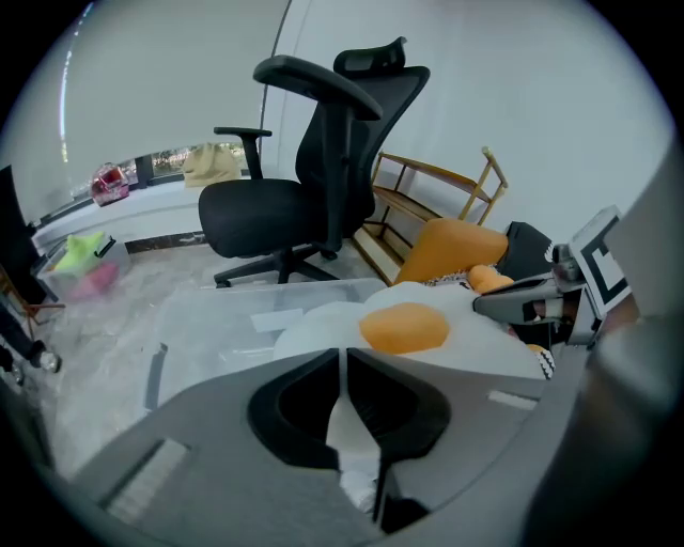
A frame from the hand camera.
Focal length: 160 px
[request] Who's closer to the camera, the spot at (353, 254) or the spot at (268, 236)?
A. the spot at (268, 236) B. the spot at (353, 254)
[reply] A
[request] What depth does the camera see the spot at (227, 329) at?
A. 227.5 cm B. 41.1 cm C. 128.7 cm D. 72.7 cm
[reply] B
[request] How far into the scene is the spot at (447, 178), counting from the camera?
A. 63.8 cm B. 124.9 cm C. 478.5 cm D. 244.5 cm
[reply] A
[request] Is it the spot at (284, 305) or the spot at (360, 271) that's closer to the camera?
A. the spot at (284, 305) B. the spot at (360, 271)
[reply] A
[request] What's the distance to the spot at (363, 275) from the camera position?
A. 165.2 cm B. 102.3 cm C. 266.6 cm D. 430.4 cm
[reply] B
